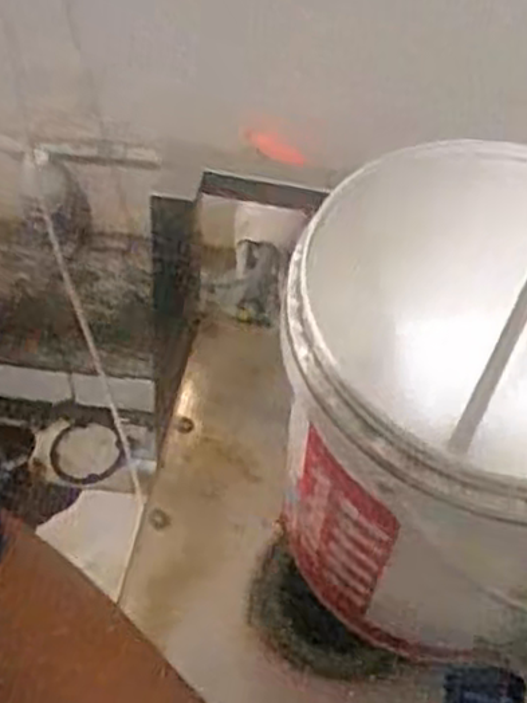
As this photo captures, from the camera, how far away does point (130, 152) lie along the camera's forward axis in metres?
1.230

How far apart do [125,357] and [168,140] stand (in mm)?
444

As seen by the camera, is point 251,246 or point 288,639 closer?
point 288,639

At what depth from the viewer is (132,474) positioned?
1524 mm

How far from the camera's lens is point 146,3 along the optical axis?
1116 millimetres

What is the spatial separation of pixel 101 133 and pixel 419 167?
0.592 metres

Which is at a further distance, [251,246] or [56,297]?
[56,297]

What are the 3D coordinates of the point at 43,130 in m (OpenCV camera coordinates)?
(-0.282, -0.286, 1.221)

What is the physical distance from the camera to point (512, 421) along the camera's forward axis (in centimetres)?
78.1

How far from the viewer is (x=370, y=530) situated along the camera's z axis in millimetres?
638

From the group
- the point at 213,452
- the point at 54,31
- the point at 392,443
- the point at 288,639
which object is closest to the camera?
the point at 392,443

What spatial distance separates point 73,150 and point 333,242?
539mm

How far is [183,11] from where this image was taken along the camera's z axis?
111.3 cm

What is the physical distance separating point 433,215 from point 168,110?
529mm

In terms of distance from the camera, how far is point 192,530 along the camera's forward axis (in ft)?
2.712

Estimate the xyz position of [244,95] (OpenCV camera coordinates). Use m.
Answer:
(-0.025, -0.339, 1.228)

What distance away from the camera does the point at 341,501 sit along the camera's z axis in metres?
0.643

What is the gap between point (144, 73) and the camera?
116.8 cm

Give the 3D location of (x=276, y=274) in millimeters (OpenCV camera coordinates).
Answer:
(18, -99, 1201)

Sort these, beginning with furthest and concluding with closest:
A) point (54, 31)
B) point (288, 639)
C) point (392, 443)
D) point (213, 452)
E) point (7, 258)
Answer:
point (7, 258) → point (54, 31) → point (213, 452) → point (288, 639) → point (392, 443)

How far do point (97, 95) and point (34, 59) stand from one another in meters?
0.085

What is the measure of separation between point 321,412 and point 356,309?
29.9 cm

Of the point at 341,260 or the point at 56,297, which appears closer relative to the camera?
the point at 341,260
